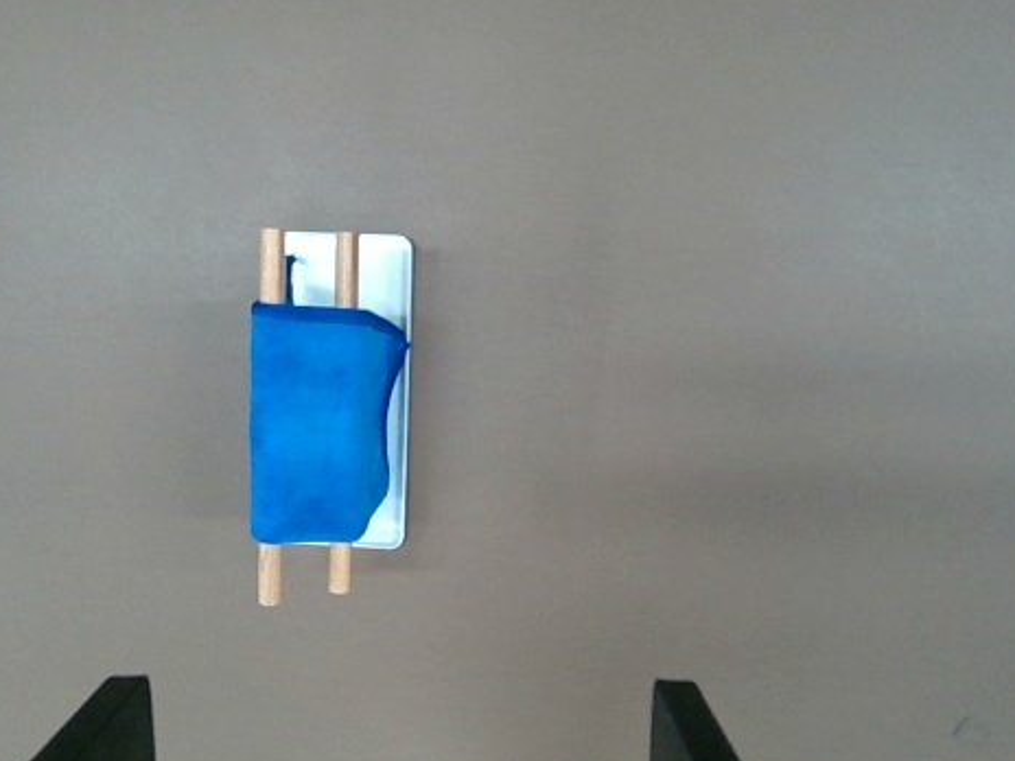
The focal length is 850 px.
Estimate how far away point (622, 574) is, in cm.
65.9
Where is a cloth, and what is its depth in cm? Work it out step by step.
Pixel: (324, 364)
Opposite edges: (325, 540), (330, 308)
Apparent size = √((330 - 325)² + (540 - 308)²) = 232 px
Actual size ≈ 14.9 cm
Depth = focal length × actual size / apparent size = 850 × 14.9 / 232 = 54.6 cm
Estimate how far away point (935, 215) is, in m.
0.609
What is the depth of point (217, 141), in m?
0.635
